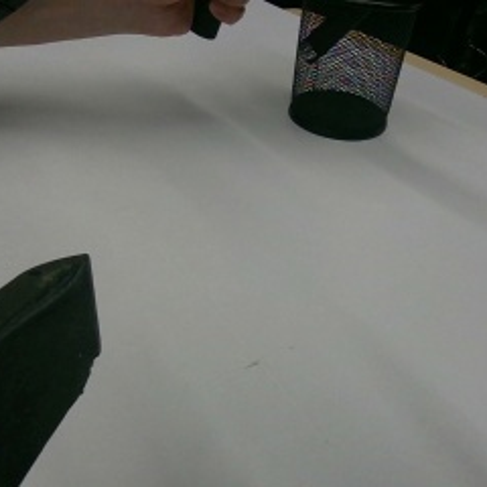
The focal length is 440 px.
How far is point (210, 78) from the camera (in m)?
0.412
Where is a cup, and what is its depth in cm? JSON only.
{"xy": [343, 78], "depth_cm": 31.4}
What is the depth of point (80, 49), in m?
0.436
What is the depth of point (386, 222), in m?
0.268
